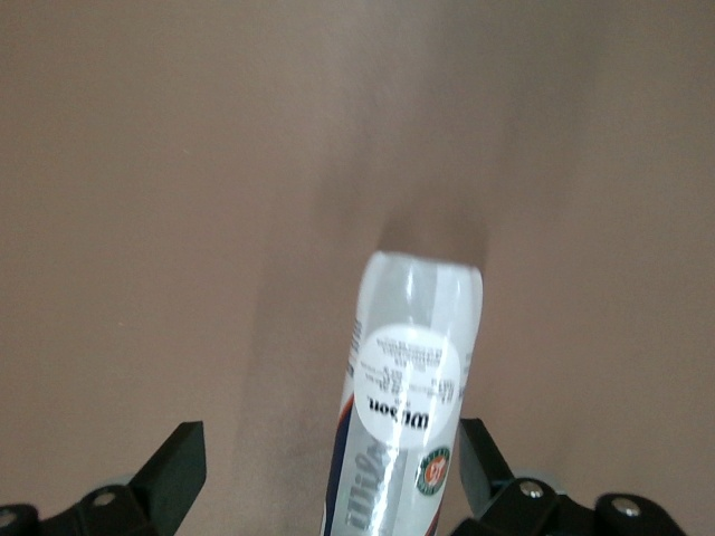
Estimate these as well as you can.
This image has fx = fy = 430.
what depth is the surface at [441, 457] at
Answer in a sentence.
=> The surface at [441, 457] appears at a camera distance of 23.5 centimetres.
Between the surface at [571, 219] and the surface at [153, 255], what's the distance? Answer in a sentence.
=> A string stretched from the surface at [571, 219] to the surface at [153, 255] would measure 29.8 centimetres.
At what distance from the camera does the surface at [616, 50] appear? Answer in a sentence.
=> The distance from the camera to the surface at [616, 50] comes out to 28.8 centimetres.
